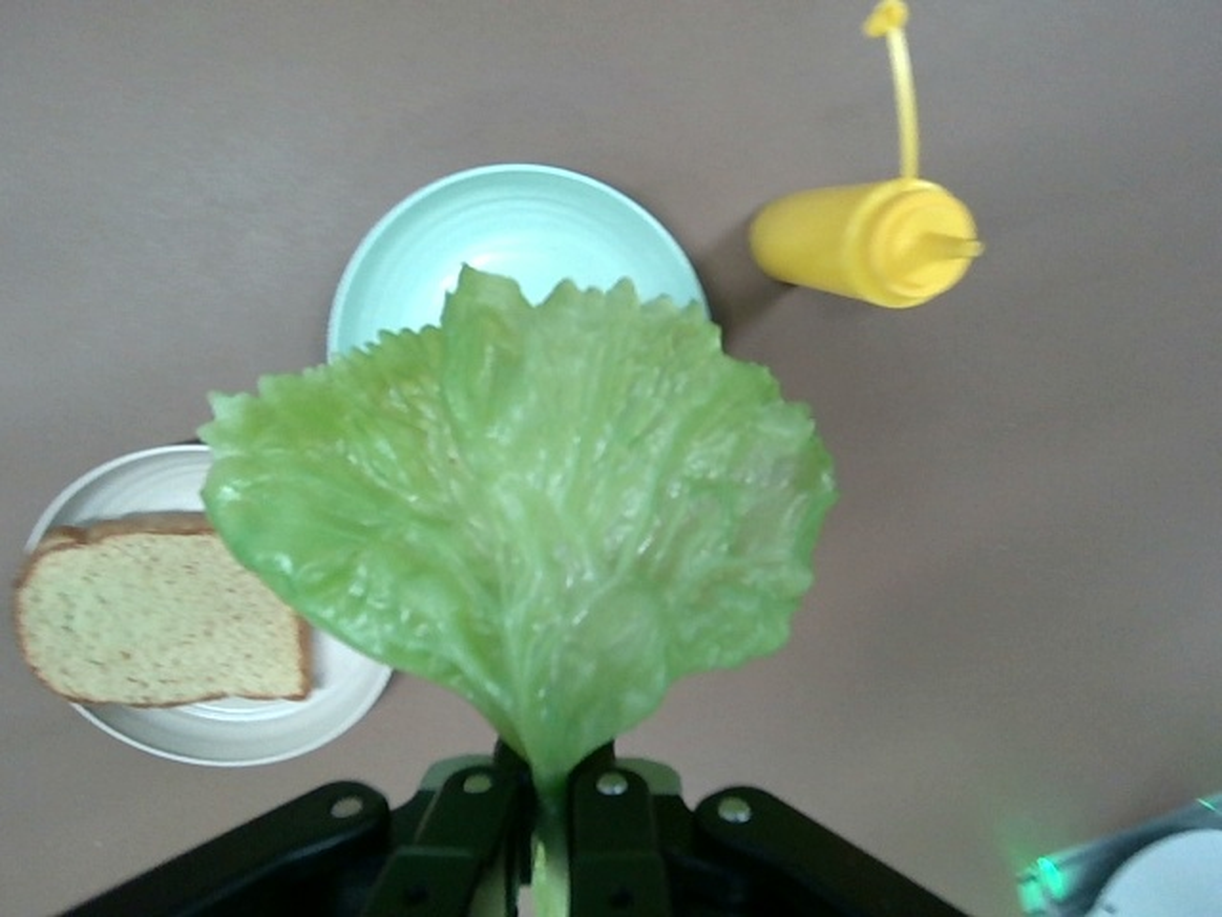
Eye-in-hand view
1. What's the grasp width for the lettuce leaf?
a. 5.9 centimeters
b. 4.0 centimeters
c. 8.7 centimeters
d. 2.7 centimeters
c. 8.7 centimeters
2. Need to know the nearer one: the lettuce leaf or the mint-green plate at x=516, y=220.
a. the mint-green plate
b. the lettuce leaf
b. the lettuce leaf
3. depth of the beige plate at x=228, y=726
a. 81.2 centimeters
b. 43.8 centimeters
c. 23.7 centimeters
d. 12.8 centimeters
b. 43.8 centimeters
